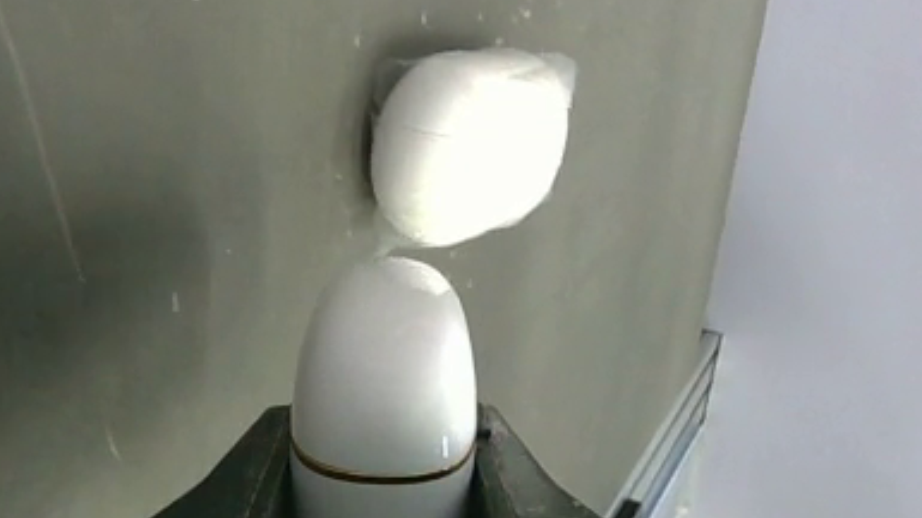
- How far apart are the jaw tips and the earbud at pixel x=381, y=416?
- 4.3cm from the fingertips.
